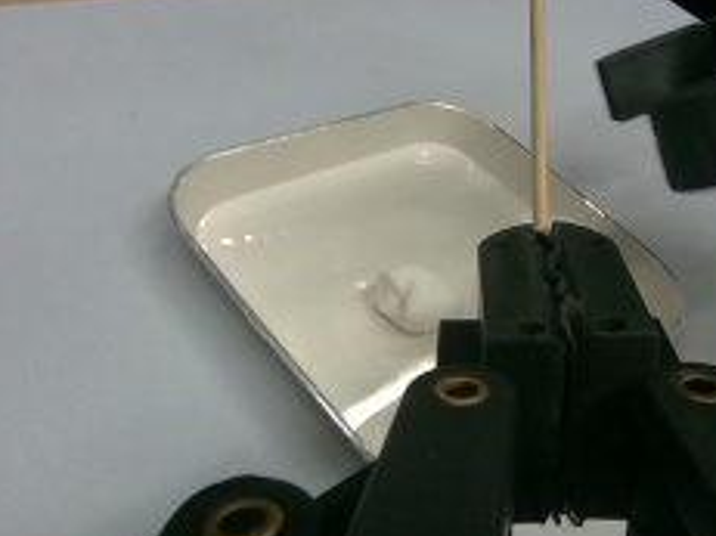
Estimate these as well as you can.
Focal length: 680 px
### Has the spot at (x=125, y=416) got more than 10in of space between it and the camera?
no

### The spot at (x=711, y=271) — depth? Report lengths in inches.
11.3in

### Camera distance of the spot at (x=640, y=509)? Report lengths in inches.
2.8in

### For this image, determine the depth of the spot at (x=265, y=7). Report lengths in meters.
0.377m

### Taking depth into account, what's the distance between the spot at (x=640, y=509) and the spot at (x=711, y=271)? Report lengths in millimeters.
252mm

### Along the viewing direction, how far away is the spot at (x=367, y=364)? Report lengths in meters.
0.221m

